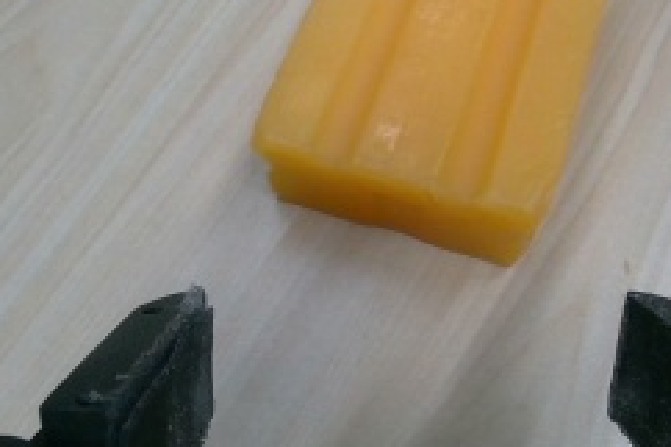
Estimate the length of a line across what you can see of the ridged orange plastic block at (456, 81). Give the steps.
Actual size: about 7.0 cm
Edge pixels: (296, 35), (576, 117)
Size in the image = sqrt((576 - 296)^2 + (117 - 35)^2) = 292 px
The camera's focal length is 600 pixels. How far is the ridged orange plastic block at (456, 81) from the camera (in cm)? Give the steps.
Depth = focal length * actual size / size in the image = 600 * 7.0 / 292 = 14.4 cm
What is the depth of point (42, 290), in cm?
16.2
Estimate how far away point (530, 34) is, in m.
0.144
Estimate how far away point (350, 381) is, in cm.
15.0
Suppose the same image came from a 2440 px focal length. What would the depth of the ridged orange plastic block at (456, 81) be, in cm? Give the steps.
Depth = focal length * actual size / size in the image = 2440 * 7.0 / 292 = 58.5 cm
